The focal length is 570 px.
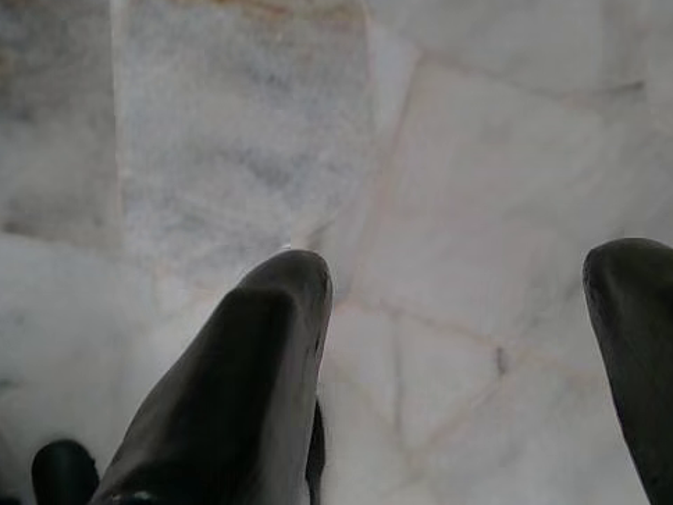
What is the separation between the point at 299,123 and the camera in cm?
69.0

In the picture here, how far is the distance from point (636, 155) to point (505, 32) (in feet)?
0.730

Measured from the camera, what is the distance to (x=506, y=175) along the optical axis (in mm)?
675

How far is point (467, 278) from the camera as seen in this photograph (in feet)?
2.186

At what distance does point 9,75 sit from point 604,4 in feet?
2.432

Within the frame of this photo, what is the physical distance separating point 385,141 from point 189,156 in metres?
0.234

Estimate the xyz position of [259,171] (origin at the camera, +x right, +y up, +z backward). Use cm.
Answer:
(-9.0, 9.5, -68.7)

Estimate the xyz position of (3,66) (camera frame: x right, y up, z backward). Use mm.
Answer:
(-398, 223, -717)

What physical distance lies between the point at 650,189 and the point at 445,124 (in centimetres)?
26.8

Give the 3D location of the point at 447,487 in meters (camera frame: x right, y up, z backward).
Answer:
(0.129, -0.275, -0.650)

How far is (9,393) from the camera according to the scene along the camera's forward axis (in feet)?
2.245

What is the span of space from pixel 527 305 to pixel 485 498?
232mm

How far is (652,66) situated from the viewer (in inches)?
27.78

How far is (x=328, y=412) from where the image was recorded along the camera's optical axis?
66.3 cm

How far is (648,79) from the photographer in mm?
701

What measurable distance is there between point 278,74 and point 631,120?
0.442 metres

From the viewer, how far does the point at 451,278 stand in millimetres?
667

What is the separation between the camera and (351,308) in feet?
2.199
